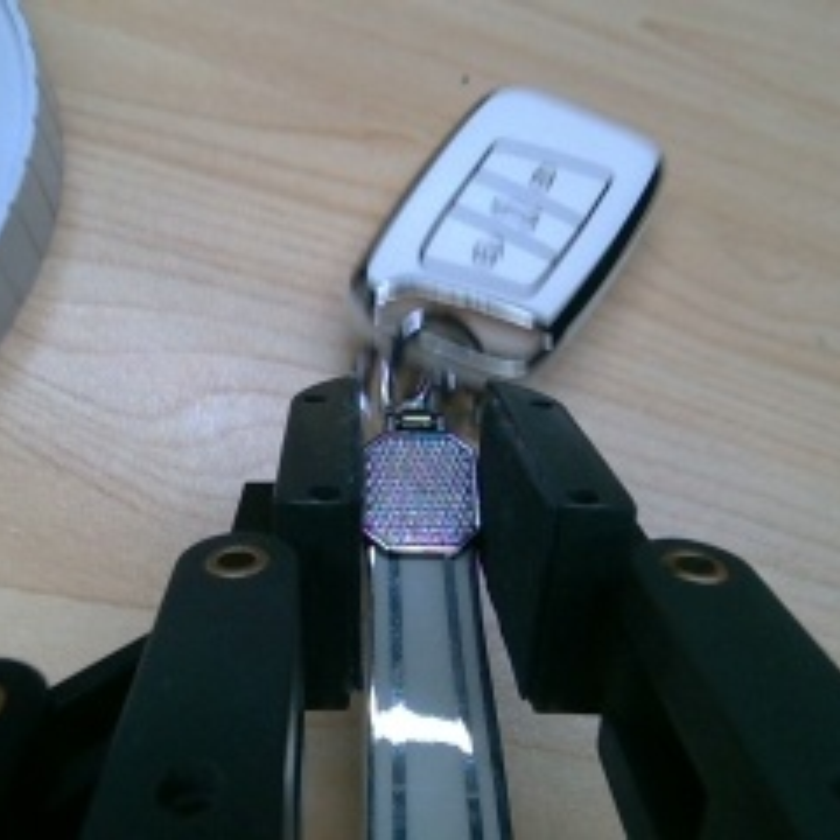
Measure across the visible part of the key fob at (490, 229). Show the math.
True size ≈ 3.7 cm
Endpoints: (414, 183), (600, 295)
Apparent size = √((600 - 414)² + (295 - 183)²) = 217 px
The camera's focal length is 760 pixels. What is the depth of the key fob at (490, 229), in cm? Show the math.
Distance = focal length × true size / apparent size = 760 × 3.7 / 217 = 13.0 cm
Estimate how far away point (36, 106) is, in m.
0.14
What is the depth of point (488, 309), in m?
0.12
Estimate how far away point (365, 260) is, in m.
0.12
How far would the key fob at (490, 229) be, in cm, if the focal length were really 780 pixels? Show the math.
Distance = focal length × true size / apparent size = 780 × 3.7 / 217 = 13.3 cm
